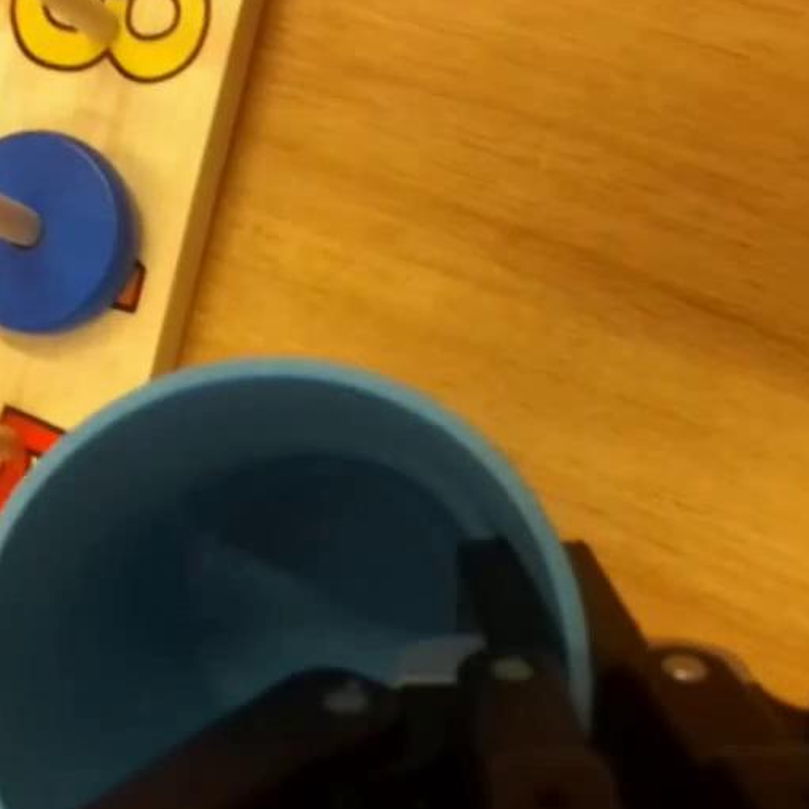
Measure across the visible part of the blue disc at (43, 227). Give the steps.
Physical span ≈ 3.8 cm
Endpoints: (8, 328), (75, 139)
Apparent span = √((75 - 8)² + (328 - 139)²) = 201 px
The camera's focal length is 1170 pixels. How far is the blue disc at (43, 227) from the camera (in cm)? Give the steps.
Distance from the camera = focal length × physical span / apparent span = 1170 × 3.8 / 201 = 22.1 cm
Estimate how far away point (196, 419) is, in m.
0.163
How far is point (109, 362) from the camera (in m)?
0.228
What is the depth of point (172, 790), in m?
0.105
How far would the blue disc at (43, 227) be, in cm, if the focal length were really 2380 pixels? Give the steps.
Distance from the camera = focal length × physical span / apparent span = 2380 × 3.8 / 201 = 45.0 cm
